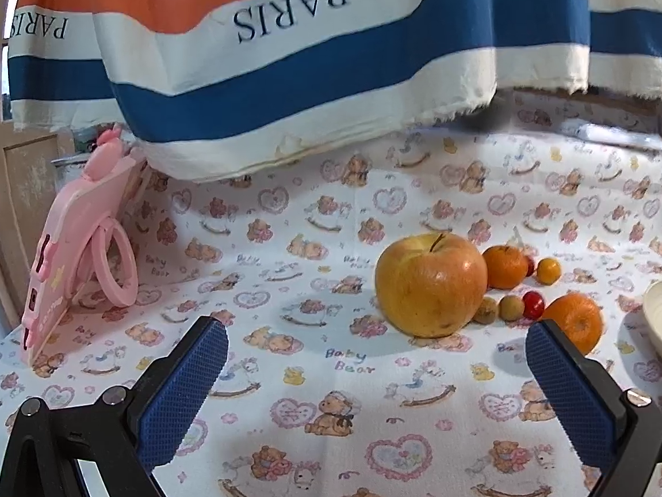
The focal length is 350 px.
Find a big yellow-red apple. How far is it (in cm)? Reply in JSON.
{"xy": [431, 284], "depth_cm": 24.5}
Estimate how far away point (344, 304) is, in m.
0.32
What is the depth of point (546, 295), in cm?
32.2
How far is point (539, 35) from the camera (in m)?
0.30
